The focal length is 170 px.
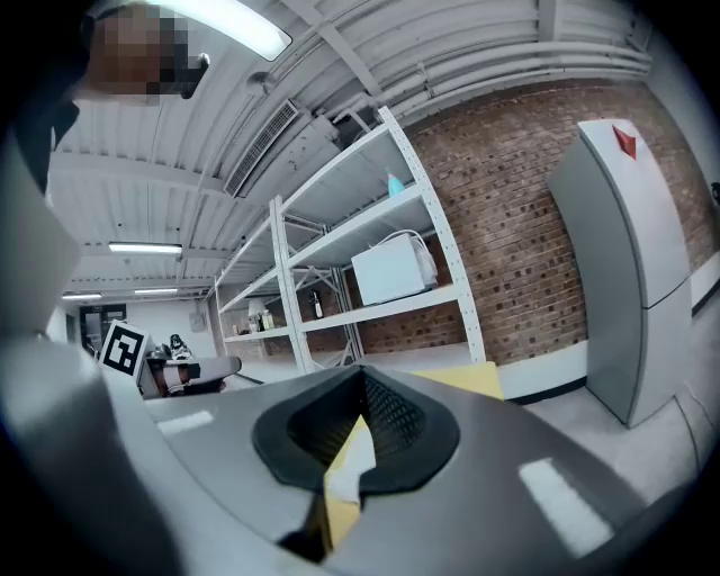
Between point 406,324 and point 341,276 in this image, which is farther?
point 341,276

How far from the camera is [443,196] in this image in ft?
3.70

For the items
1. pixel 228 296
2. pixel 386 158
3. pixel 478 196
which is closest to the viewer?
pixel 386 158

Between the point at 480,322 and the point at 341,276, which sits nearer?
the point at 480,322

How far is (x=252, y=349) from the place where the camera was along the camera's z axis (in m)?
2.39

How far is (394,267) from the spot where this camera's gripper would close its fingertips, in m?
0.61

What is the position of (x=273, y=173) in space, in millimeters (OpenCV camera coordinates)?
(-924, -1086, 1409)

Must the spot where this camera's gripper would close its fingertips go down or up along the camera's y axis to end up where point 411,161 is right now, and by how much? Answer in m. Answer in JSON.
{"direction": "up", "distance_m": 0.552}

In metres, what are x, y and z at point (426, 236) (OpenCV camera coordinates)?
(0.443, -0.329, 1.174)

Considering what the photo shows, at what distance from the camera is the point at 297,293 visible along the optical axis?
1.93 meters

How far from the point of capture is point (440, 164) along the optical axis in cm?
111.6

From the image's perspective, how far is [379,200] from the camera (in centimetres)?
130.2

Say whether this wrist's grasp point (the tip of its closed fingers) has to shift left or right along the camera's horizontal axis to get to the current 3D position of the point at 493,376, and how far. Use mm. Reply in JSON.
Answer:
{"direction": "right", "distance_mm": 385}

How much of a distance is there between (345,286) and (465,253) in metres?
0.99

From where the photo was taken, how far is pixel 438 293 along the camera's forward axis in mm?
579

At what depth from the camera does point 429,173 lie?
1.17 meters

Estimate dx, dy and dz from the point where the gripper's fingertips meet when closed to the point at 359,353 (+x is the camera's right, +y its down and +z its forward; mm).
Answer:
(-51, 576, 1306)

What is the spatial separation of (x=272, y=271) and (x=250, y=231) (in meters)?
2.32

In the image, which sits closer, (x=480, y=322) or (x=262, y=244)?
(x=480, y=322)

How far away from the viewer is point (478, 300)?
103.6cm

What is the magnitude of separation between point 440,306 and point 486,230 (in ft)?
2.07

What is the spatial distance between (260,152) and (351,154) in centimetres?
107.6

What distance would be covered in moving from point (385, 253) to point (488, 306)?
0.86 metres

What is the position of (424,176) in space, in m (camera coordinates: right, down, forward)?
(0.230, -0.416, 0.583)

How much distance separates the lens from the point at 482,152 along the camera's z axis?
3.098 feet

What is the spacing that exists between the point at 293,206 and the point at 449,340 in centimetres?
147.1

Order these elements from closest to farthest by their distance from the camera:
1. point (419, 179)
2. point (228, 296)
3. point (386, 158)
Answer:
point (419, 179)
point (386, 158)
point (228, 296)
